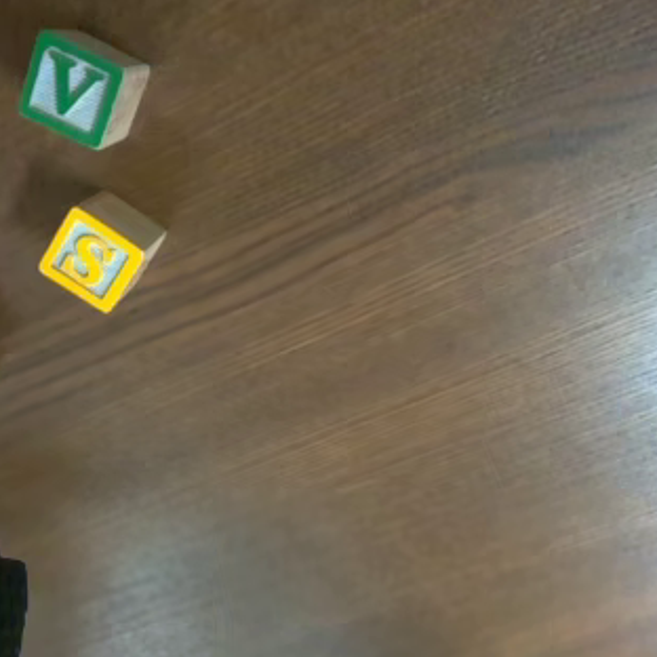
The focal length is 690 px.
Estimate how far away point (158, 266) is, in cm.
28.3
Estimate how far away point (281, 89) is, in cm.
25.4
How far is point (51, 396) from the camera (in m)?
0.310
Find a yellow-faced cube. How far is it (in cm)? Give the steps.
Location: (106, 243)
Opposite edges: (74, 292), (128, 206)
Size in the image = sqrt((128 - 74)^2 + (292 - 206)^2) = 102 px
Actual size: about 3.9 cm
Depth = focal length * actual size / size in the image = 690 * 3.9 / 102 = 26.4 cm
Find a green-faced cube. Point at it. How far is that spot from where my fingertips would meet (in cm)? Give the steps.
Where the fingertips would meet: at (340, 578), depth: about 9.5 cm
Green-faced cube: at (87, 78), depth: about 22.6 cm
Forward = object depth - fingertip depth = 22.6 - 9.5 = 13.1 cm
Right of the fingertips: about -8.4 cm
Down from the fingertips: about -11.8 cm
Straight-line distance = sqrt(forward^2 + right^2 + down^2) = sqrt(13.1^2 + (-8.4)^2 + (-11.8)^2) = 19.5 cm
